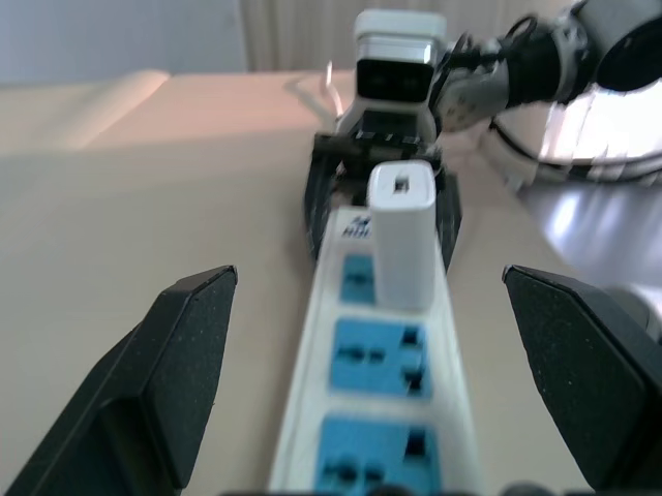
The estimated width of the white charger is 2.3 centimetres.
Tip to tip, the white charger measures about 5.8 centimetres.
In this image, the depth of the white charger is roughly 15.1 centimetres.
